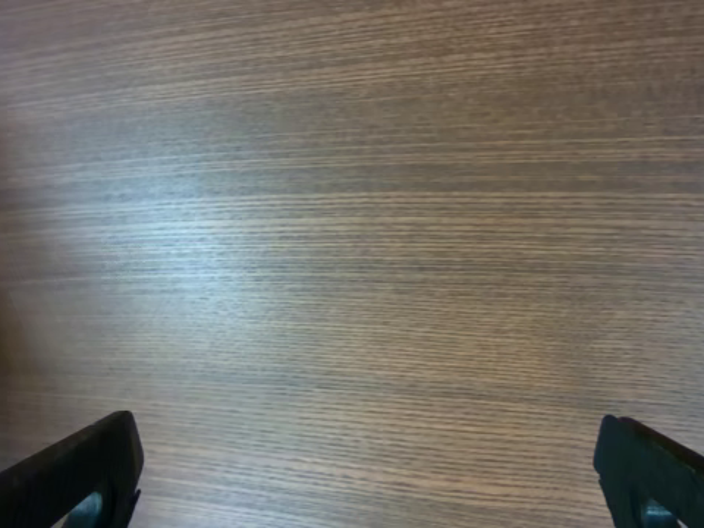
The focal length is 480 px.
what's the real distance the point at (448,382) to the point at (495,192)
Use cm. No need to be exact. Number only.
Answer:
9
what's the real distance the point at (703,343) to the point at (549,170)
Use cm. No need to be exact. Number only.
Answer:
10
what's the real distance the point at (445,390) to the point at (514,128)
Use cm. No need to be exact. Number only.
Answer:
13
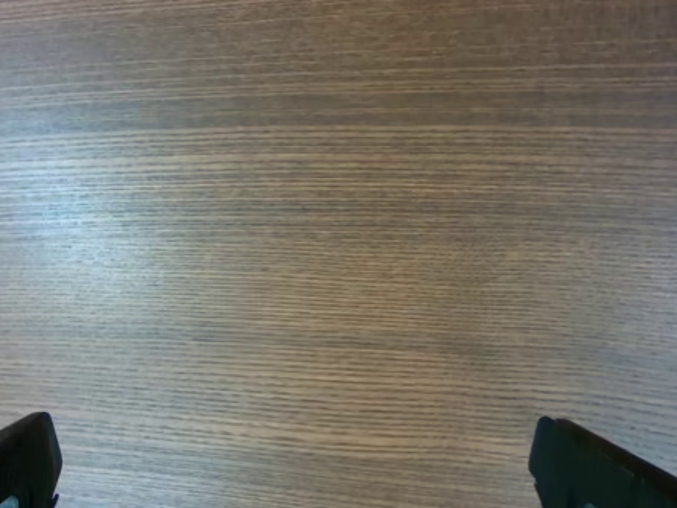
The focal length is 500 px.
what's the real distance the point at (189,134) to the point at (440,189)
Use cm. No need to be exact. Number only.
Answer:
12
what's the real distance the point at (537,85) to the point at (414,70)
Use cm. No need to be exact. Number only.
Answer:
5
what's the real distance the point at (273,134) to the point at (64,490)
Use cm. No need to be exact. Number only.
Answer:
21
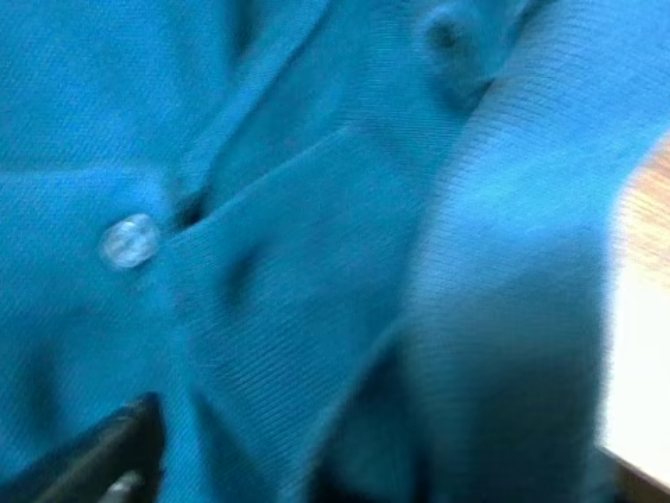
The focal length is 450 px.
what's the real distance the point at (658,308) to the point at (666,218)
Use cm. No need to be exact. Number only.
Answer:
4
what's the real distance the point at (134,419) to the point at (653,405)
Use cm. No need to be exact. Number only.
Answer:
23
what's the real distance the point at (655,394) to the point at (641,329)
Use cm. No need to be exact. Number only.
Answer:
3
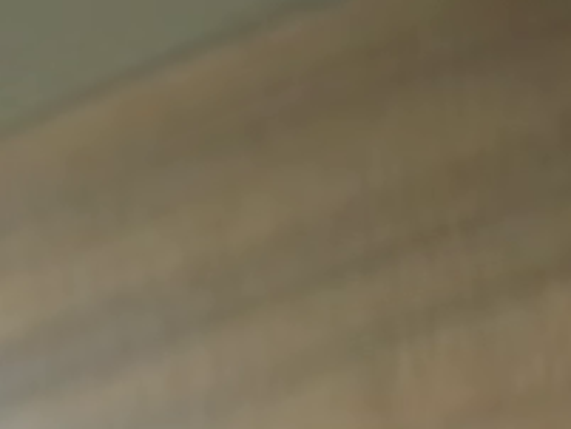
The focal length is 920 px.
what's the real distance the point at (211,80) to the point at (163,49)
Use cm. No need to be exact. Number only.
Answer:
5
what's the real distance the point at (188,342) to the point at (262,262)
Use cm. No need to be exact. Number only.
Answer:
6
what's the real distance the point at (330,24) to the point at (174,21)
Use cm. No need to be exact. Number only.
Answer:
11
